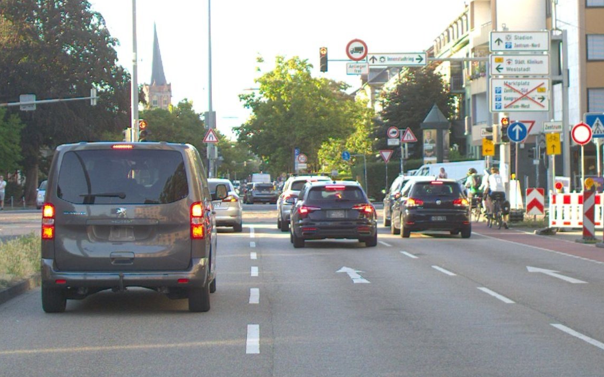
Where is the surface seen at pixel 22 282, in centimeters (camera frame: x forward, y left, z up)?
(2300, 355, -118)

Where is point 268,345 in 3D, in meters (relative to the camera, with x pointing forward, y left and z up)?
(16.55, 0.31, -1.42)

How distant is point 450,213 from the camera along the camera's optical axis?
4469 cm

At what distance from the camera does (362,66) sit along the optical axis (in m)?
58.7

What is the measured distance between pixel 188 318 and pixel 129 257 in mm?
1029

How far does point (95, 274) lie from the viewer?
19.1 metres

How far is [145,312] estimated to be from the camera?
67.2ft

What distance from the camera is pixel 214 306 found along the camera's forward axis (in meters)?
19.7

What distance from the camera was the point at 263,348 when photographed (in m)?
16.3

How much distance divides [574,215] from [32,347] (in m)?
34.0

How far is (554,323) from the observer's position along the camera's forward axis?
19.1 meters

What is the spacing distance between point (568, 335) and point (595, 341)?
2.15 feet

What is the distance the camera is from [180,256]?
19.2 meters

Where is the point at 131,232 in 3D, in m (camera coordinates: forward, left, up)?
(19.16, 1.80, -0.46)

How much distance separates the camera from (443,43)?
194 feet
